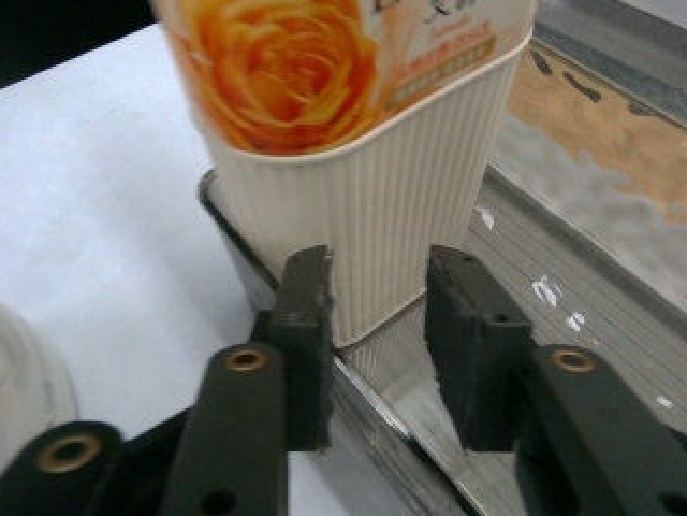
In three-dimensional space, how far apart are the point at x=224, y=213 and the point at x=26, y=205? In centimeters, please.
About 17.3 cm, straight-line.
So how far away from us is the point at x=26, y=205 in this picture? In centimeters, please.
It's roughly 25.5 cm from the lens.
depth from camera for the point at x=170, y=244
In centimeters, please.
Roughly 23.8 cm.
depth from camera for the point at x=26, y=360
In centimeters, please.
Close to 16.8 cm.
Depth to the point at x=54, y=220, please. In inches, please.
That's 9.8 in.
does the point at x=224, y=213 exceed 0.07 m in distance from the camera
yes
